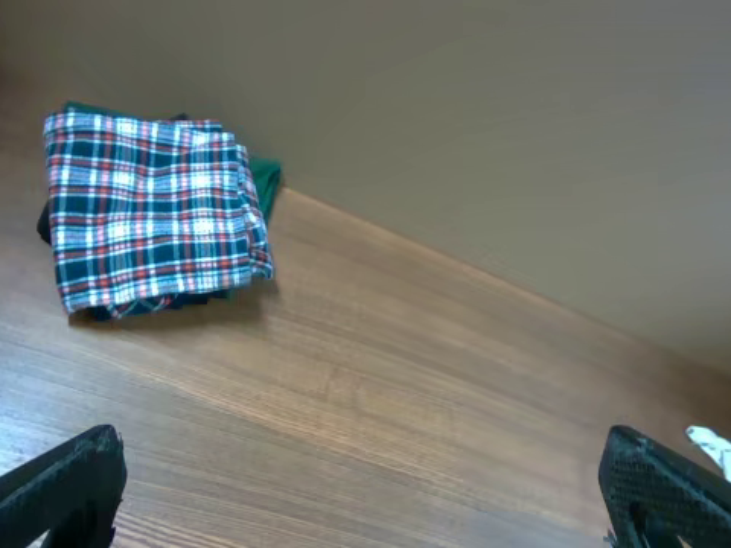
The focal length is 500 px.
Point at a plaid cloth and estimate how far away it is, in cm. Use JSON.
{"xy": [157, 221], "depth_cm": 54.8}
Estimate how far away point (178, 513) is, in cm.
45.6
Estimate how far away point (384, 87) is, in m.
0.621
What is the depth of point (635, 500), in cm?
8.4
